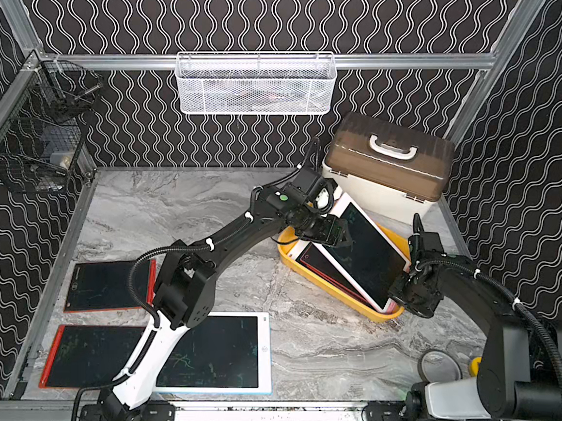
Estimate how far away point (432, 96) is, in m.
1.053
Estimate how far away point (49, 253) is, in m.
1.031
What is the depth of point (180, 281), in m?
0.603
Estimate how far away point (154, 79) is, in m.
1.017
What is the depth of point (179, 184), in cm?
119.1
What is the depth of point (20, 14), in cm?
84.3
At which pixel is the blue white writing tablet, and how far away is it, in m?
(232, 353), 0.855 m
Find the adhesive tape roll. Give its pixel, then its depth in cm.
(434, 365), 83.5 cm
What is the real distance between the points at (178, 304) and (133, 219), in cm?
57.5
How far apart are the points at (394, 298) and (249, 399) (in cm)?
39.4
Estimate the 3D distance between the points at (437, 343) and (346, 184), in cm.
46.5
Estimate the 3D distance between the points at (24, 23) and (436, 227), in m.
1.225
